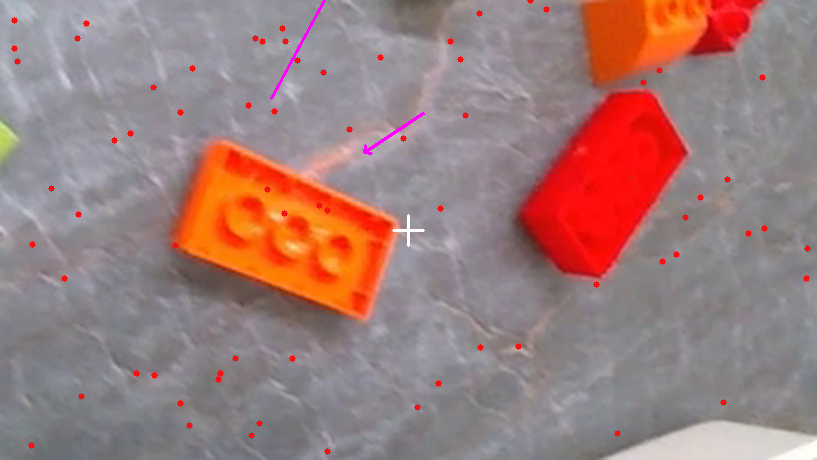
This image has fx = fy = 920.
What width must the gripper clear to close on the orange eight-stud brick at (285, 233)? 3.2 cm
